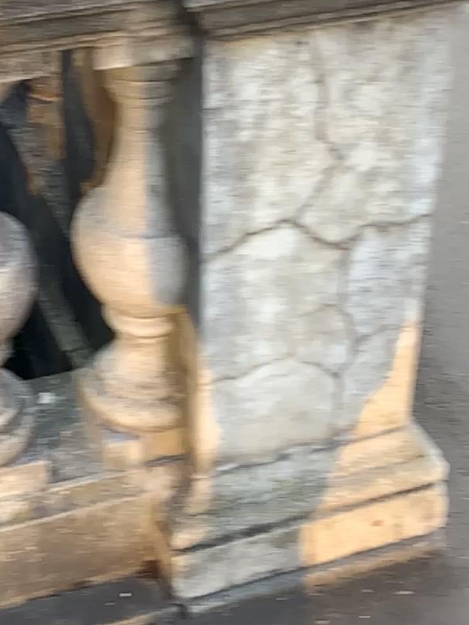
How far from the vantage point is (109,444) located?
185 cm

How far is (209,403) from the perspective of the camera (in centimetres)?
180

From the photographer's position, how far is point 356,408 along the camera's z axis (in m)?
1.92

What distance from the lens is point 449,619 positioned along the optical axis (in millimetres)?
1943

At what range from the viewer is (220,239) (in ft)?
5.31

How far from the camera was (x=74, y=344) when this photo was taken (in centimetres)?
194

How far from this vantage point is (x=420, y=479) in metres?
2.02

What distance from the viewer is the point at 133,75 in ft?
5.15

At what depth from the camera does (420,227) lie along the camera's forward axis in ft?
5.76
